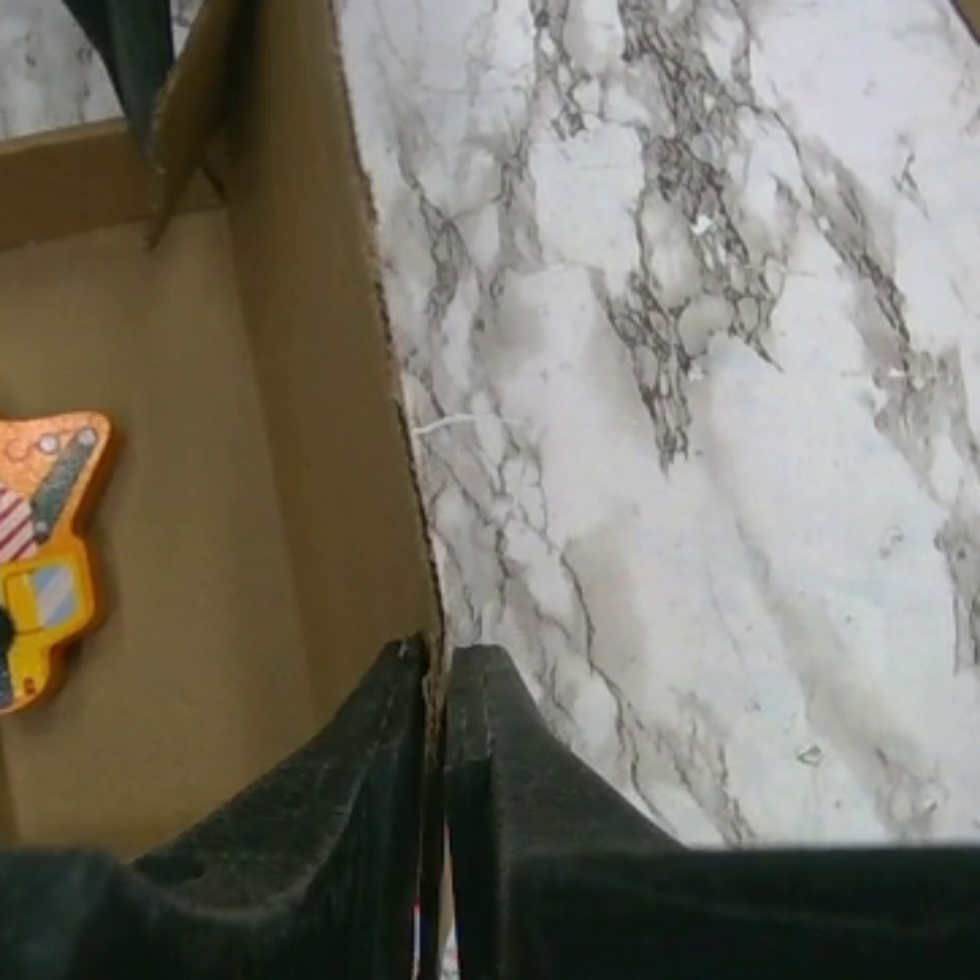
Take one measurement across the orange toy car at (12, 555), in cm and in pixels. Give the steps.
Physical size ≈ 7.6 cm
Edges: (2, 714), (21, 422)
Size in pixels = sqrt((21 - 2)^2 + (714 - 422)^2) = 293 px
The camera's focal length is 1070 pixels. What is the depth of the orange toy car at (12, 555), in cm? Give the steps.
Distance = focal length * physical size / size in pixels = 1070 * 7.6 / 293 = 27.8 cm
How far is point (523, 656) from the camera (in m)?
0.332
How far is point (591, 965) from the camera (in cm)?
3.2
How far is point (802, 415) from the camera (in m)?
0.367
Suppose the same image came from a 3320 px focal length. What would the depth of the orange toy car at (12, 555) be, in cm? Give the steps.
Distance = focal length * physical size / size in pixels = 3320 * 7.6 / 293 = 86.1 cm
